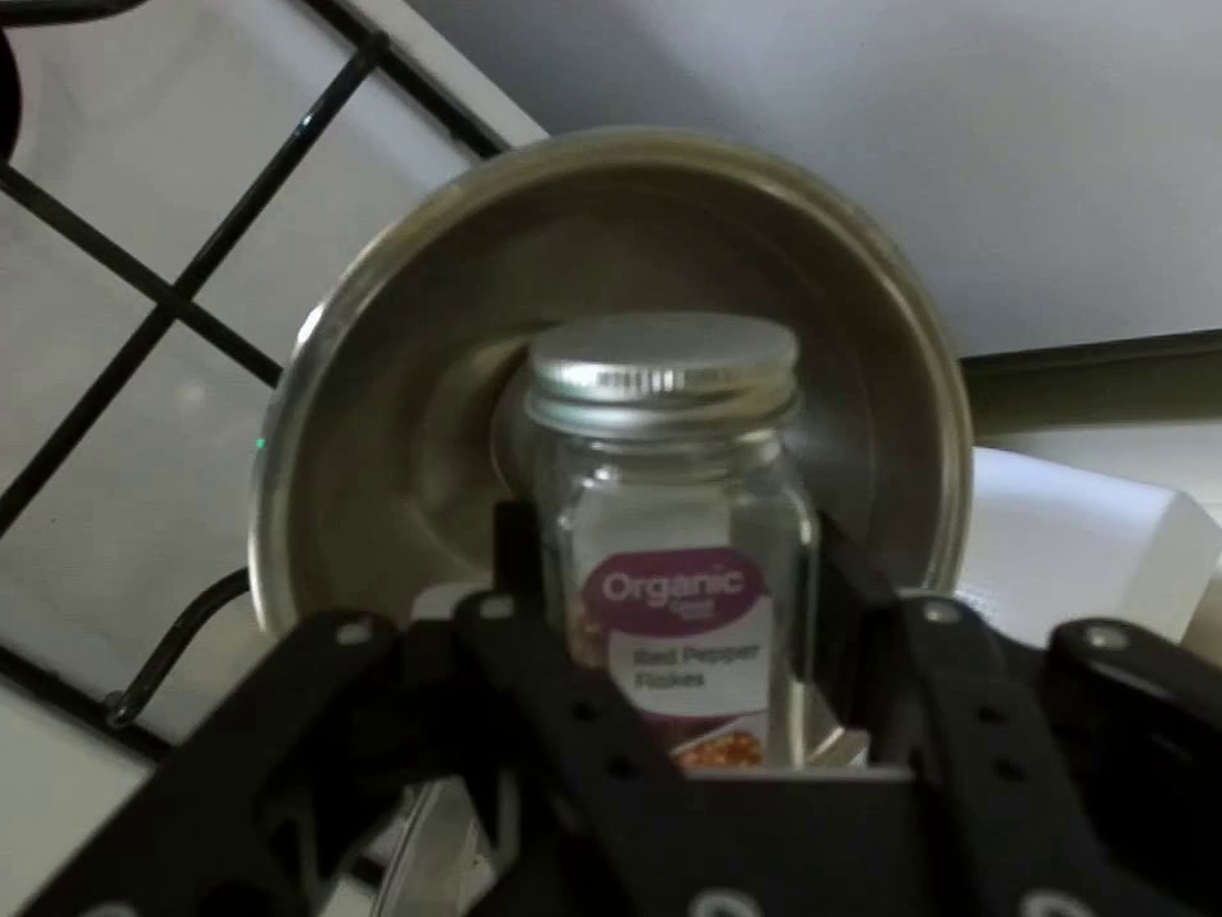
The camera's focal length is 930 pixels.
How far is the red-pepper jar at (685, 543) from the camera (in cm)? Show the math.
Real size ≈ 4.4 cm
Opposite edges: (542, 560), (817, 528)
Size in the image = √((817 - 542)² + (560 - 528)²) = 277 px
Distance from the camera = focal length × real size / size in the image = 930 × 4.4 / 277 = 14.8 cm
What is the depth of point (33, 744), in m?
0.277
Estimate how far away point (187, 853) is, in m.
0.083
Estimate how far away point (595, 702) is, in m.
0.098
